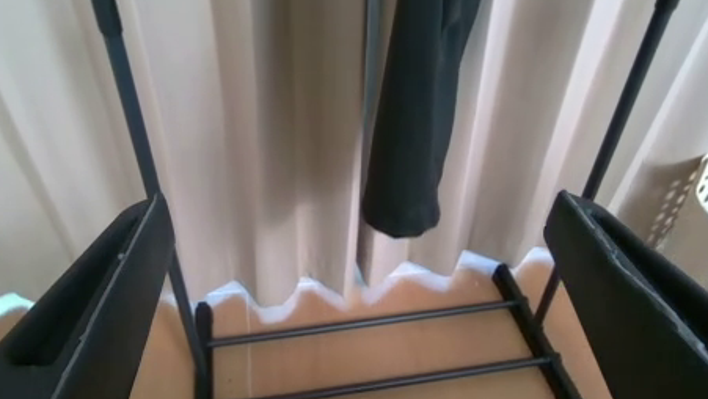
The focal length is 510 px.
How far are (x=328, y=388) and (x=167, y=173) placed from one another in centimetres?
56.2

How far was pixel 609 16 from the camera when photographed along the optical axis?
1.008 metres

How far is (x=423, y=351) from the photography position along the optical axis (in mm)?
1177

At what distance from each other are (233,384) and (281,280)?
0.268 meters

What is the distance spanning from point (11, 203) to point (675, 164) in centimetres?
149.1

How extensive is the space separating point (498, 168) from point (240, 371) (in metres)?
0.747

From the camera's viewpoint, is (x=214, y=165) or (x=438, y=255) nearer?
(x=214, y=165)

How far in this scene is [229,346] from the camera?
1173 mm

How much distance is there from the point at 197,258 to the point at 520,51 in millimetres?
820

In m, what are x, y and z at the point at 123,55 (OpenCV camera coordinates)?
(-0.286, -0.178, 0.631)

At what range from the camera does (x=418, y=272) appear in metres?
1.350

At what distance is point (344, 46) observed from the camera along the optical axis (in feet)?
2.933

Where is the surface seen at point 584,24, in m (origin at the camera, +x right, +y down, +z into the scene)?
(0.405, -0.306, 0.940)

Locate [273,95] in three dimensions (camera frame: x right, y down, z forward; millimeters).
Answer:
(-148, -191, 951)

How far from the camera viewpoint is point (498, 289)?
1.332 m

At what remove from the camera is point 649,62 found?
793 mm

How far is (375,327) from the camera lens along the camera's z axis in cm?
122.8

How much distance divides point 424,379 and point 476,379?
0.387 ft

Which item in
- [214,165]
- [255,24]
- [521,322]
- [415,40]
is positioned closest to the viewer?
[415,40]

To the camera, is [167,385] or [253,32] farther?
[167,385]

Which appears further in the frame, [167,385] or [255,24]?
[167,385]

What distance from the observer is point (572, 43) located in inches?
38.26

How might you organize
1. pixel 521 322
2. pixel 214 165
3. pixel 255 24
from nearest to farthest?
pixel 255 24 → pixel 214 165 → pixel 521 322
